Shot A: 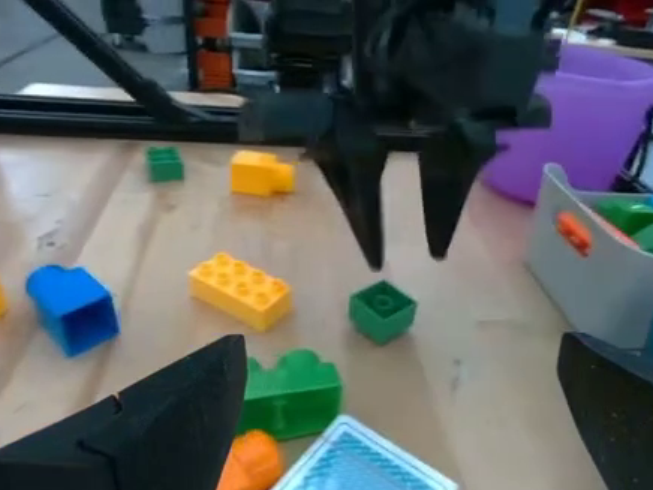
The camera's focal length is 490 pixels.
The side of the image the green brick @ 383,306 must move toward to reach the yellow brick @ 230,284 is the left.
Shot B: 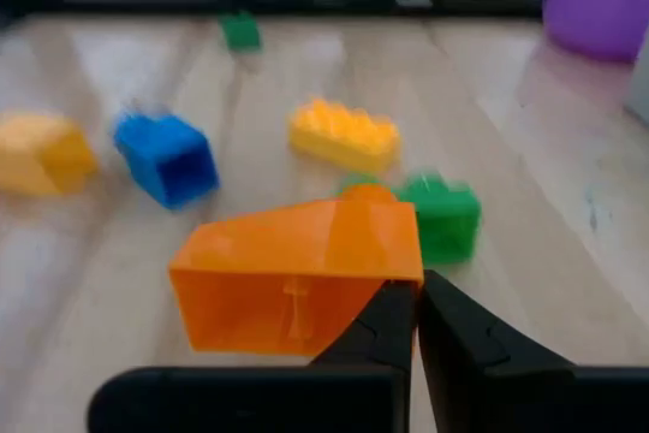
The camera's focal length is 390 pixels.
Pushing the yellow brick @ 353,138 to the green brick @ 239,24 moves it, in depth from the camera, farther
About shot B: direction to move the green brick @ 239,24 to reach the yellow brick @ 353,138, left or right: right
